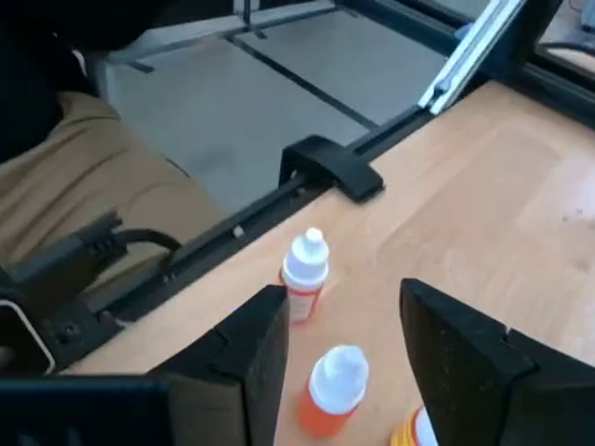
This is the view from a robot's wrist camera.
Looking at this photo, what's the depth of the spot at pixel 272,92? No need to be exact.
1913 mm
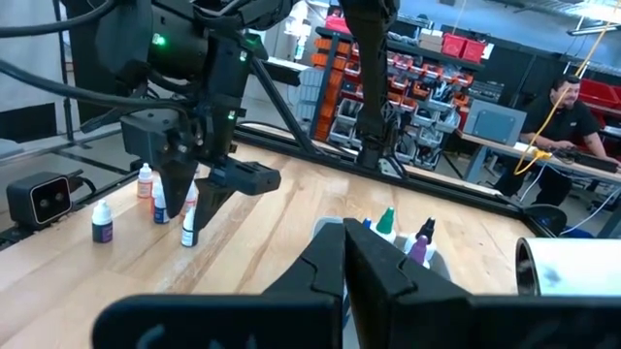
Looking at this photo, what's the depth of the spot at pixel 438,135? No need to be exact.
2101 mm
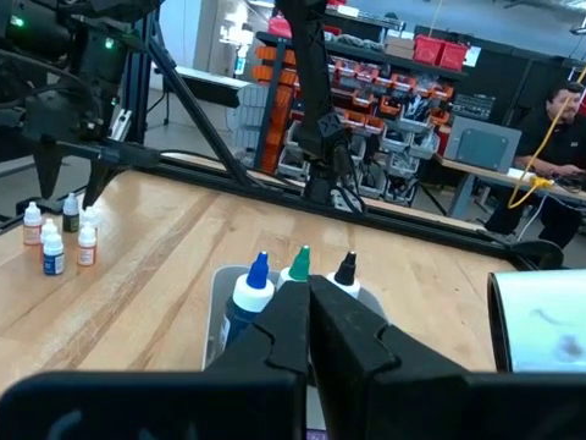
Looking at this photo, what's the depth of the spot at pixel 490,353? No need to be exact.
446 mm
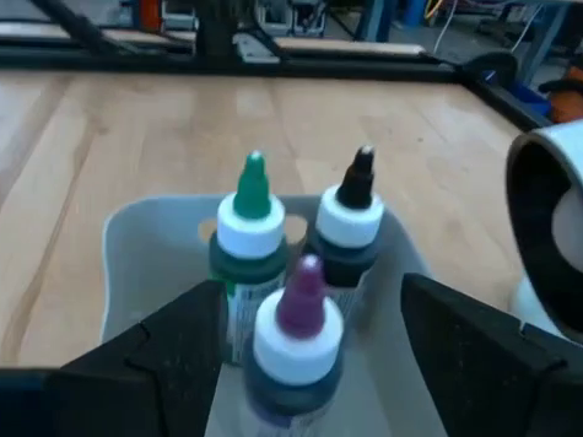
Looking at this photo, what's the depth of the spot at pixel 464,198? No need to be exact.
372 mm
